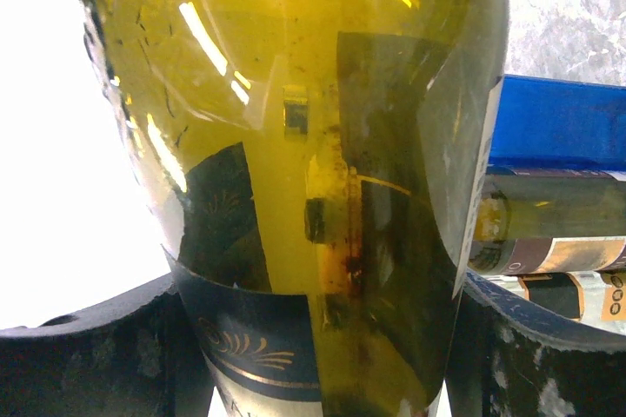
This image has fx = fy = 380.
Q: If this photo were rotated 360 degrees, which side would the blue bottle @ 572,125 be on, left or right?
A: right
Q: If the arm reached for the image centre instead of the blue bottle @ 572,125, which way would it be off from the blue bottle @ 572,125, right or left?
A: left
